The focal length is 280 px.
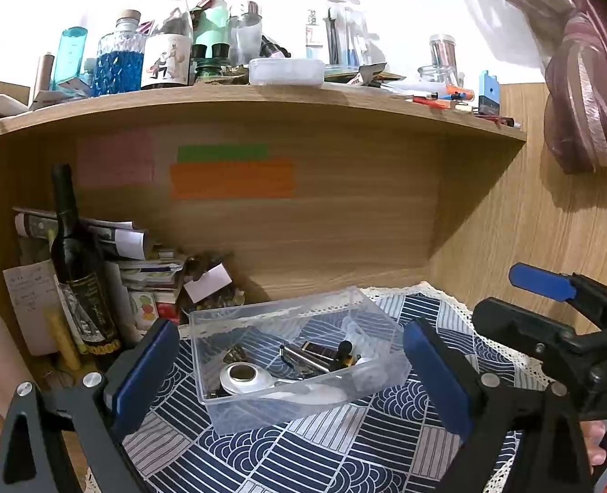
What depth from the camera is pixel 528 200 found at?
0.33m

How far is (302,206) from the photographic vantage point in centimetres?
48.6

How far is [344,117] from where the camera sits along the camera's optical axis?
1.068 ft

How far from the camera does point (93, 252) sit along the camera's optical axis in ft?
0.86

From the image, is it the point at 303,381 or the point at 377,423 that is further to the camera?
the point at 377,423

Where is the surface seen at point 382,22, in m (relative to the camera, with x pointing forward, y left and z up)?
(0.412, -0.163, 0.443)

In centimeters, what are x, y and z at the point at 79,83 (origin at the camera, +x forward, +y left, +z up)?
(18.2, 22.9, 16.9)

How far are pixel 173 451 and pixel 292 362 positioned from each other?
20.0 centimetres

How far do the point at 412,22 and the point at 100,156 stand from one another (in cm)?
65.9

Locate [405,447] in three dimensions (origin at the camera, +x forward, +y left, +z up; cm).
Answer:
(23.9, -11.6, -22.3)

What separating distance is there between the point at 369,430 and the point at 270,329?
0.23 metres

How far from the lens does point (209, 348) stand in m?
0.38

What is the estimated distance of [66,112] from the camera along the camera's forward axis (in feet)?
0.54

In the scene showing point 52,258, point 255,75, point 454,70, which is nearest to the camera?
point 255,75

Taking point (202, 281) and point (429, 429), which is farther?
point (202, 281)

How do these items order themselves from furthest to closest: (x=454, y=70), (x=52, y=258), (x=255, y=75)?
(x=454, y=70) → (x=52, y=258) → (x=255, y=75)

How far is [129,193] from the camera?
1.300 feet

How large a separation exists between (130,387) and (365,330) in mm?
391

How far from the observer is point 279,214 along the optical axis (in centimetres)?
48.1

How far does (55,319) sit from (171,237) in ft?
0.80

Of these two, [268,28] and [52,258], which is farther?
[268,28]

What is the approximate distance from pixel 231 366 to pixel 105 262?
0.21 metres

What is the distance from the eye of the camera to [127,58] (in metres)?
0.19
